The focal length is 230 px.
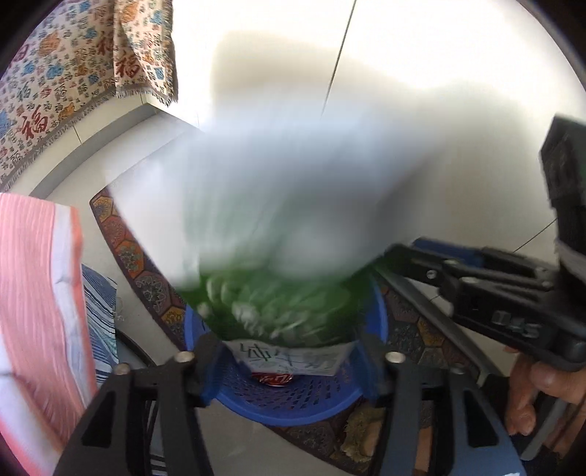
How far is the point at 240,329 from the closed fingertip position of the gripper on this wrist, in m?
0.049

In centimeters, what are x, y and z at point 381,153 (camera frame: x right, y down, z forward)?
(14.9, -16.3, 31.7)

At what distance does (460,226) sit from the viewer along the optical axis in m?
0.300

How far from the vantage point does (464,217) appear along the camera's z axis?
28.4 cm

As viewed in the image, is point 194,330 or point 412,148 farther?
point 412,148

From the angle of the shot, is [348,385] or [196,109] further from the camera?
[196,109]

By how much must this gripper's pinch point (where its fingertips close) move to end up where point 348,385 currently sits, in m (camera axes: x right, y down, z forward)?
(0.077, 0.134, 0.115)

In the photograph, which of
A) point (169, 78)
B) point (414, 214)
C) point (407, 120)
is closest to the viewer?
point (407, 120)

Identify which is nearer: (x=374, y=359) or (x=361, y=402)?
(x=374, y=359)

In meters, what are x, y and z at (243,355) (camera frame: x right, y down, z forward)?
(-0.021, 0.048, 0.096)

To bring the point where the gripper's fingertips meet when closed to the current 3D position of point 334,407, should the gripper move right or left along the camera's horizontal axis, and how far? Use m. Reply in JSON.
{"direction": "right", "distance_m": 0.052}

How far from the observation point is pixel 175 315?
0.458m

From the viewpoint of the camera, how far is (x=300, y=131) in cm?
39.0

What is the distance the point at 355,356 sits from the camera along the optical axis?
9.3 cm

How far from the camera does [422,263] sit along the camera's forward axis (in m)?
0.110

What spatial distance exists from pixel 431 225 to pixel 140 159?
89.8 centimetres

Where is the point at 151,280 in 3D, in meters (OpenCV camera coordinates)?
(-0.342, 0.067, 0.480)

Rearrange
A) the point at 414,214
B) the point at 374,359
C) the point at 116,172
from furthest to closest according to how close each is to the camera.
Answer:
the point at 116,172, the point at 414,214, the point at 374,359

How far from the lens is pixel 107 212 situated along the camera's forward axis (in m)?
0.531

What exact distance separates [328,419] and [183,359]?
1.588ft

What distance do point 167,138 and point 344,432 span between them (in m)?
1.099

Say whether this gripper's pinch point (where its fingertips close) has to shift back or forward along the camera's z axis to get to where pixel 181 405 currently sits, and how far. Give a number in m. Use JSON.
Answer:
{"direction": "back", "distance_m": 0.080}

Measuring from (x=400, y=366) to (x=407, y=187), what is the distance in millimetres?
341

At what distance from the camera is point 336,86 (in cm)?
27.5

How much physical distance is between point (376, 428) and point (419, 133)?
50.3 cm

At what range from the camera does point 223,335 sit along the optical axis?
0.286 feet

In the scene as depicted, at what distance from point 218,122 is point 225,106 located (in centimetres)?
7.0
